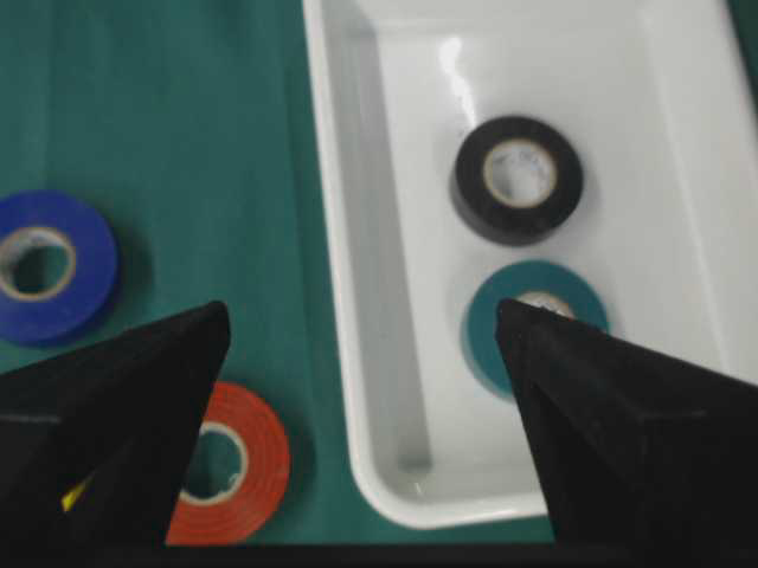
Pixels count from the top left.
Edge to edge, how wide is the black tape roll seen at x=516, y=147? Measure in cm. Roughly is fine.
~6 cm
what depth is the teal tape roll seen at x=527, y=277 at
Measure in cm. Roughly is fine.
~38 cm
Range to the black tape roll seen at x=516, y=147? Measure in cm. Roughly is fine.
~40 cm
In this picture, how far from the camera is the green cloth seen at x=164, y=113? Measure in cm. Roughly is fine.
~41 cm
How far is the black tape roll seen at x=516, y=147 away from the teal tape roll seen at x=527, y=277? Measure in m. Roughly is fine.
~0.07 m
